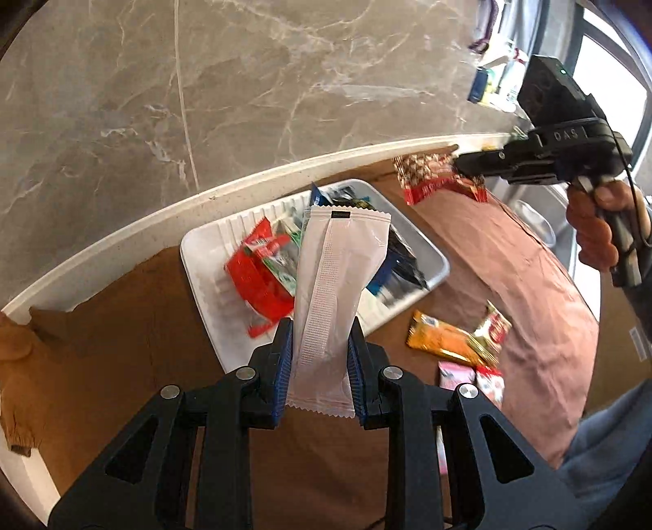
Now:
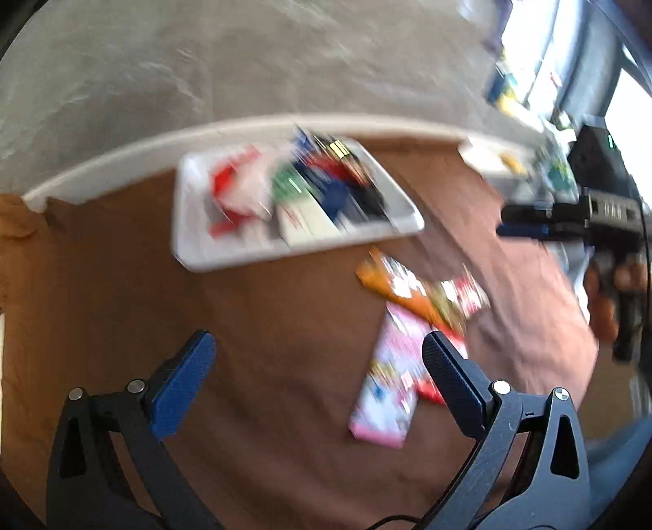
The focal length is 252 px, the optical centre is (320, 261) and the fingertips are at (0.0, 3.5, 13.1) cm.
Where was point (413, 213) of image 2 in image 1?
[444, 265]
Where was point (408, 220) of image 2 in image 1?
[440, 274]
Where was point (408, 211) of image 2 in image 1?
[440, 265]
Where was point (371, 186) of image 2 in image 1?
[398, 244]
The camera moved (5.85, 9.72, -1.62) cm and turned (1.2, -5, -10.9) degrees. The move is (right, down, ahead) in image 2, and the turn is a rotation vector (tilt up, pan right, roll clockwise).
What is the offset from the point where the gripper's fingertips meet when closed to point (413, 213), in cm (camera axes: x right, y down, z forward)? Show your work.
In image 1: (444, 265)
Lens distortion: small
Without the rotation = (444, 265) rotated by (-1.2, 5, 10.9) degrees = (469, 297)
Disparity in y = 297 − 213 = 84 px
Pixels from centre = 297 − 261 = 36 px
Depth = (focal length × move down − pixels from centre × move ahead) / disparity = (252 × 9.72 − 36 × (-1.62)) / 84 = (2449.44 − (-58.32)) / 84 = 2507.76 / 84 = 29.9 cm
Right of the camera ≈ 11.7 cm
Down from the camera ≈ -6.1 cm
From the fingertips = (right, down, depth) − fingertips = (11.7, -6.1, 29.9) − (0.0, 3.5, 13.1) = (11.7, -9.6, 16.8) cm
Between the fingers? no
